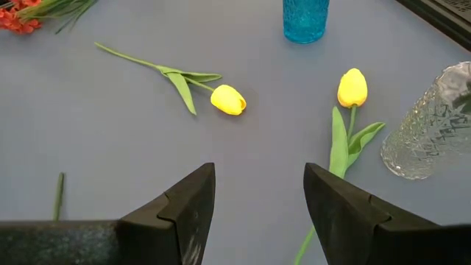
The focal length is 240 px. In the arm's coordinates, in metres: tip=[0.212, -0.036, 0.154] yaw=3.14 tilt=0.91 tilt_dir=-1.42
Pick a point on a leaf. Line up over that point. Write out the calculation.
Leaf: at (363, 136)
Going straight down, the gripper lands at: (279, 229)
Offset right in the image ≈ 0.103 m
Offset up in the image ≈ 0.093 m
Image right, in the arm's axes = (cos(yaw), sin(yaw)) = (cos(3.14), sin(3.14)) = (-1.000, 0.002)
Image up, in the arm's axes = (-sin(yaw), cos(yaw)) = (-0.002, -1.000)
Move = offset right · image right + offset up · image up = 0.103 · (-1.000, 0.002) + 0.093 · (-0.002, -1.000) = (-0.103, -0.093) m
Goal = tip + move = (0.212, -0.036) + (-0.103, -0.093) = (0.109, -0.129) m
Distance to move = √((-0.103)² + (-0.093)²) = 0.139 m
Lined up already (within 0.02 m)? 0.139 ≥ 0.02, so no
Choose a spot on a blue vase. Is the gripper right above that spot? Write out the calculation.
Blue vase: at (305, 12)
Going straight down, the gripper lands at: (279, 229)
Offset right in the image ≈ 0.060 m
Offset up in the image ≈ 0.265 m
Image right, in the arm's axes = (cos(yaw), sin(yaw)) = (cos(3.14), sin(3.14)) = (-1.000, 0.002)
Image up, in the arm's axes = (-sin(yaw), cos(yaw)) = (-0.002, -1.000)
Move = offset right · image right + offset up · image up = 0.060 · (-1.000, 0.002) + 0.265 · (-0.002, -1.000) = (-0.061, -0.265) m
Goal = tip + move = (0.212, -0.036) + (-0.061, -0.265) = (0.151, -0.301) m
Distance to move = √((-0.061)² + (-0.265)²) = 0.272 m
Lined up (within 0.02 m)? 0.272 ≥ 0.02, so no
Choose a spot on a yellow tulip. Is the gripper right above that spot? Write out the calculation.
Yellow tulip: at (228, 100)
Going straight down, the gripper lands at: (279, 229)
Offset right in the image ≈ -0.050 m
Offset up in the image ≈ 0.152 m
Image right, in the arm's axes = (cos(yaw), sin(yaw)) = (cos(3.14), sin(3.14)) = (-1.000, 0.002)
Image up, in the arm's axes = (-sin(yaw), cos(yaw)) = (-0.002, -1.000)
Move = offset right · image right + offset up · image up = -0.050 · (-1.000, 0.002) + 0.152 · (-0.002, -1.000) = (0.050, -0.152) m
Goal = tip + move = (0.212, -0.036) + (0.050, -0.152) = (0.262, -0.188) m
Distance to move = √(0.050² + (-0.152)²) = 0.160 m
Lined up (within 0.02 m)? 0.160 ≥ 0.02, so no
